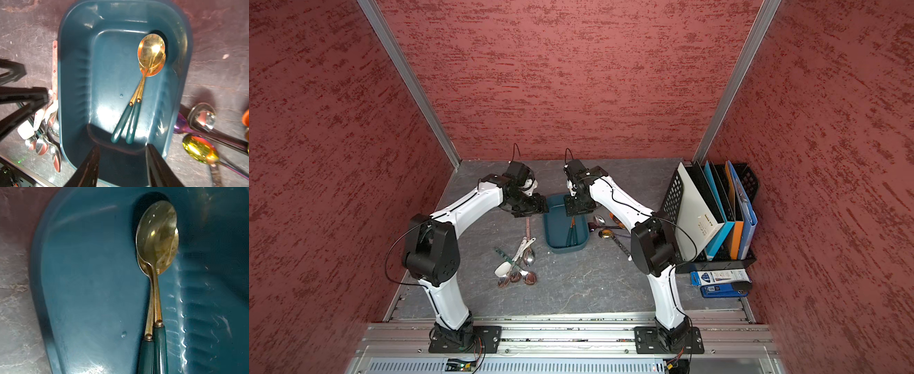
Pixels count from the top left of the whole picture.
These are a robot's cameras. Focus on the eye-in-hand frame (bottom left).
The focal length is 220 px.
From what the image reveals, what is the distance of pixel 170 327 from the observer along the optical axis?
24.3 centimetres

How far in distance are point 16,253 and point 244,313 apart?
194 millimetres

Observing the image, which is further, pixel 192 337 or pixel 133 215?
pixel 192 337

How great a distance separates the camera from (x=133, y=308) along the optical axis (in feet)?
0.71

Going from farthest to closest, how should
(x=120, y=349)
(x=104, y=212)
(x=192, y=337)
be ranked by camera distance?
(x=192, y=337) → (x=120, y=349) → (x=104, y=212)

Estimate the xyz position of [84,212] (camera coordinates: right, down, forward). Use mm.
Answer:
(-33, -50, 182)

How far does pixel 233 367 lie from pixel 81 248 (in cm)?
17.2

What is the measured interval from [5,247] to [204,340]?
0.20 metres

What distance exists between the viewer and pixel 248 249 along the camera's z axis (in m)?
0.21

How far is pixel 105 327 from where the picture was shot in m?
0.20

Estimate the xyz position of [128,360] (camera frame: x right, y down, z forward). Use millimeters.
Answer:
(3, 73, 221)

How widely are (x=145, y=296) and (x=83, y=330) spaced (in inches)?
2.70

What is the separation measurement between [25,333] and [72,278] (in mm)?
56

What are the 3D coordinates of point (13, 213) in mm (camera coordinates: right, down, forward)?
(-79, -45, 151)

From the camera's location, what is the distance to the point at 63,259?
17.5 cm

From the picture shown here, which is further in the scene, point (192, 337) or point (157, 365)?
point (192, 337)

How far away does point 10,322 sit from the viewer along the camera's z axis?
0.15 meters

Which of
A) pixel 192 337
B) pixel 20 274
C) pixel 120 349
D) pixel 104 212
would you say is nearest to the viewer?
pixel 20 274

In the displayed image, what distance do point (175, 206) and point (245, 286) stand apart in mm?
85

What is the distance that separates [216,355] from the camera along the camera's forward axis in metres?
0.24

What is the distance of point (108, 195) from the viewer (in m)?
0.19

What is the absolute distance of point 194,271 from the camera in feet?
0.78
